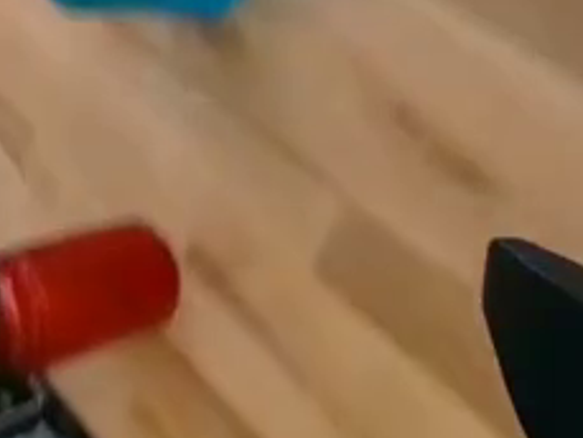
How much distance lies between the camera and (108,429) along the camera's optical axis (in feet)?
1.58

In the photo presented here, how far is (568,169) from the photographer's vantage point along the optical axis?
31.2cm

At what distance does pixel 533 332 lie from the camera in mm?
100

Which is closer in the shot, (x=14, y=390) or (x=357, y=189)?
(x=357, y=189)

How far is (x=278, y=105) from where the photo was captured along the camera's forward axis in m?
0.38

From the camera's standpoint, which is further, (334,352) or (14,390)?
(14,390)

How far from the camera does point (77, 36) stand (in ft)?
1.44

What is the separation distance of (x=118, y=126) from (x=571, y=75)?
0.752ft

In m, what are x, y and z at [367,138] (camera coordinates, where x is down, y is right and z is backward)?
(-0.034, 0.030, -0.353)

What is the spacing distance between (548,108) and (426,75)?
0.05m

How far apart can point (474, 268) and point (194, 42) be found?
0.544 feet

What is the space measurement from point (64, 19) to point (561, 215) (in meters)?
0.28

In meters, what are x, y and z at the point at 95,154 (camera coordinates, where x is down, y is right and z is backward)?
(-0.036, -0.109, -0.447)

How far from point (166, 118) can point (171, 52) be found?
0.03m

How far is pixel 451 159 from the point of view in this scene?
0.34 meters

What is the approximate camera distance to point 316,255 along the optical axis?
0.38m

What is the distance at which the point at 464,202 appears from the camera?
0.34 meters

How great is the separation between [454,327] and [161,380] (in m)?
0.17

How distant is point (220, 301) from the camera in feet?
1.36

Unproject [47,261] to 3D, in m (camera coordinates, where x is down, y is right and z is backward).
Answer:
(0.020, -0.113, -0.374)
